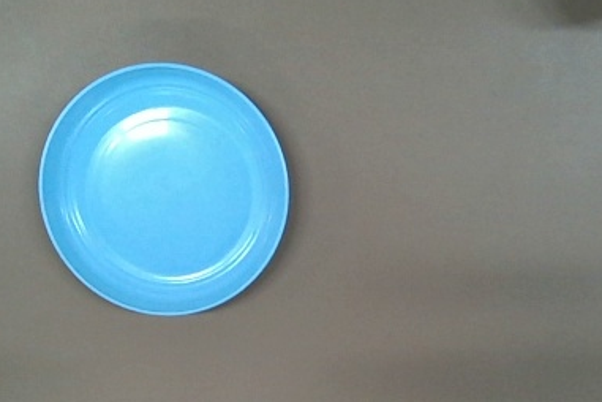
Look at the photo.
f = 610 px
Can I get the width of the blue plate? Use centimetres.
20.2 cm
